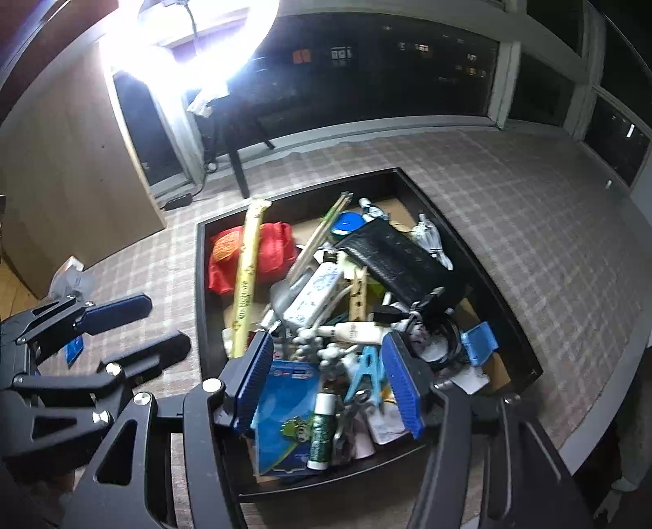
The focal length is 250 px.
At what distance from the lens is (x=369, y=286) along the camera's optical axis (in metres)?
0.246

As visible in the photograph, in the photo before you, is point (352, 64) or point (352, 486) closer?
point (352, 486)

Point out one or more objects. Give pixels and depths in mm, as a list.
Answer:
- overfilled black tray (202, 285): 262 mm

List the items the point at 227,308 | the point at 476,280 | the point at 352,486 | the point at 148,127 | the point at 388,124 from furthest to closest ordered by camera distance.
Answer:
the point at 388,124
the point at 148,127
the point at 227,308
the point at 476,280
the point at 352,486

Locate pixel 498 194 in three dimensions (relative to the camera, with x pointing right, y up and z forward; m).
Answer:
(0.316, 0.143, 0.367)

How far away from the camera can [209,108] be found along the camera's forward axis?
12.42 inches

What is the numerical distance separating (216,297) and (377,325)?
7.53 inches

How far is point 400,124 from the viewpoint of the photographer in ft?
1.667

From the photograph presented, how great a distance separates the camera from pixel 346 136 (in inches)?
19.72

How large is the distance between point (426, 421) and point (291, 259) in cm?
24.2

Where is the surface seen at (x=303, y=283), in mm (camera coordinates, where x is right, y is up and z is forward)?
(-25, -13, 281)

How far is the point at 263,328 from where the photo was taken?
0.245 meters

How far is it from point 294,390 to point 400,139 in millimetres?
527

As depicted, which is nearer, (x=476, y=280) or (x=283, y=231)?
(x=476, y=280)

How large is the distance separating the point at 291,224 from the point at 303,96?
0.307 metres

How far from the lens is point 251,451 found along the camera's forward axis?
0.198m

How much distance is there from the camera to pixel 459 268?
0.874 ft

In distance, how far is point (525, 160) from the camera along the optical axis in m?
0.432
